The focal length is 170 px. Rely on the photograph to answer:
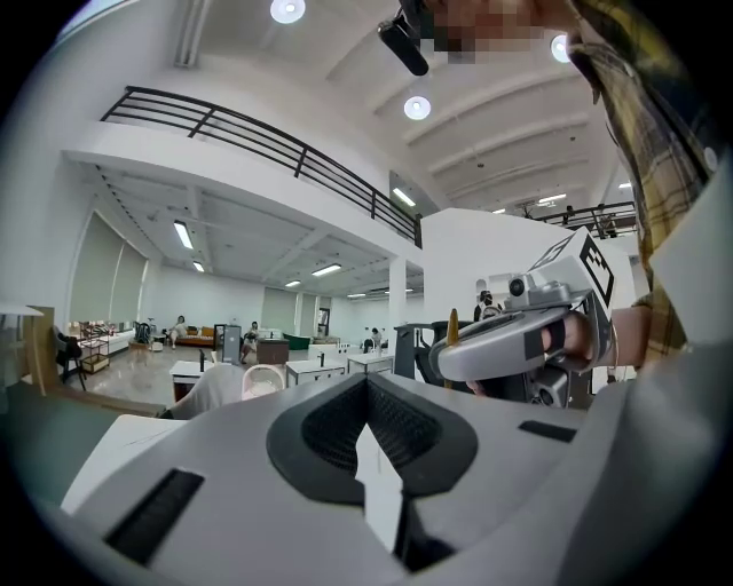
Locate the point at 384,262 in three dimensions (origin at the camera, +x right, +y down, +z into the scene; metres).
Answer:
(0.496, -0.717, 4.211)

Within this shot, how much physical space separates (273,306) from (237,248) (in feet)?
10.022

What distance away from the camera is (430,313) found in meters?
3.595

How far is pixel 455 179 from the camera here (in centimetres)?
528.9

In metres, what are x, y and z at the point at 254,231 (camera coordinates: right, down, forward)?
(-2.065, -1.137, 2.869)

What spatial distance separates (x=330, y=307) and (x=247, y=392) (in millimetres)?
6729

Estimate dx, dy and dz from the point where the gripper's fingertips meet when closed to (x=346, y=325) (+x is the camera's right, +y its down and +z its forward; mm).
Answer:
(-750, 1379, 7066)

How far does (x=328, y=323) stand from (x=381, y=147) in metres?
6.176

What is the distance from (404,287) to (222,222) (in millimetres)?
3638

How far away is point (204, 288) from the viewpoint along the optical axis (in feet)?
14.989

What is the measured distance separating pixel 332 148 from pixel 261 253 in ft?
9.251

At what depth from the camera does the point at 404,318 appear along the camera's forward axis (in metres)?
3.177

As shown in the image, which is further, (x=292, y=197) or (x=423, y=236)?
(x=423, y=236)

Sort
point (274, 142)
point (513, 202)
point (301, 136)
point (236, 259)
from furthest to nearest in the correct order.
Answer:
point (513, 202), point (236, 259), point (301, 136), point (274, 142)

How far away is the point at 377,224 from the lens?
2.960 meters

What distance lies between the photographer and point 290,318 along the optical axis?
6478 millimetres

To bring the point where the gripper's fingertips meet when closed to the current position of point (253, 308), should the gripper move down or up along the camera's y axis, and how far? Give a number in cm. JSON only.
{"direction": "down", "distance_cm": 55.3}

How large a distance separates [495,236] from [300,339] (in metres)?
6.727

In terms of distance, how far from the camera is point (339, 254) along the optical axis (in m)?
3.971

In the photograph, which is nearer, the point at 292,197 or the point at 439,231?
the point at 292,197

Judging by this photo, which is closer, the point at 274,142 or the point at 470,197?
the point at 274,142

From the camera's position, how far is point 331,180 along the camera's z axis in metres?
2.554

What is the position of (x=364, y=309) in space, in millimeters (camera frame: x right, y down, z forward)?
(28, 772, 7391)

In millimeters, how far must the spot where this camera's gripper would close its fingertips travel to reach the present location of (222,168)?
2450

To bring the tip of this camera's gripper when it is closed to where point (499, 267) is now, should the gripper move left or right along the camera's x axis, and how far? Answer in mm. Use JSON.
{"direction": "right", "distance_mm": 2466}

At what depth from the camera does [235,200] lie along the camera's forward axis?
199.1 cm

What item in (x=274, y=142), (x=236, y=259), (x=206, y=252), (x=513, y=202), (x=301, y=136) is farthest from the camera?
(x=513, y=202)
